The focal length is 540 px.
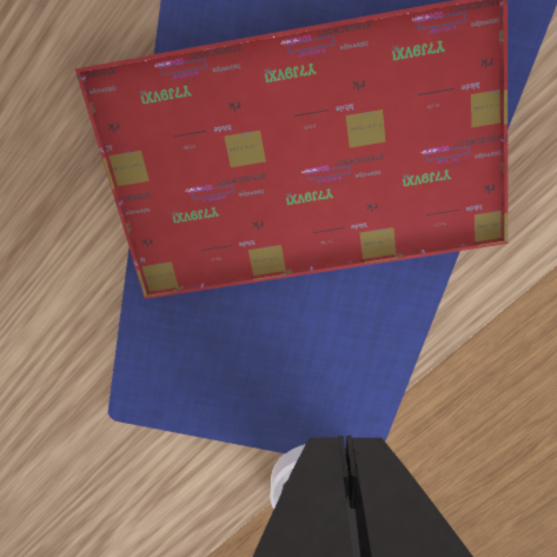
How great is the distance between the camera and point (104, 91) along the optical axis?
35.8cm

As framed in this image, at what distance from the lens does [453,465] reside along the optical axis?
60.58 inches

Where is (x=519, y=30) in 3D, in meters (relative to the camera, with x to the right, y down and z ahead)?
(0.154, -0.158, 0.339)

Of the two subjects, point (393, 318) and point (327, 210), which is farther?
point (393, 318)

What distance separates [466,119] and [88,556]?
1.722 ft

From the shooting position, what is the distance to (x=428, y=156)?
0.368m

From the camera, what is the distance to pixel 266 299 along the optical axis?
418 millimetres

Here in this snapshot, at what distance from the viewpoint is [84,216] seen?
0.397 meters

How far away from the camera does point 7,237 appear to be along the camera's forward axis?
1.328ft

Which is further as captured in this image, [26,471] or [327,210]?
[26,471]

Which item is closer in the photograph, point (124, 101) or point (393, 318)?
point (124, 101)

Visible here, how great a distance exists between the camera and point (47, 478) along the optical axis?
1.627ft

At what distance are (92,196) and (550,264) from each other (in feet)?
1.128

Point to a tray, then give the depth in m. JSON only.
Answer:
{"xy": [310, 146], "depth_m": 0.368}

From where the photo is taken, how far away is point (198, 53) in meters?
0.347

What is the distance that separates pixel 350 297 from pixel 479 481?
1392 millimetres

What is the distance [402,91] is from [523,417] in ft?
4.474

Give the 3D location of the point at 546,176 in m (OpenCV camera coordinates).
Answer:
(0.190, -0.073, 0.376)
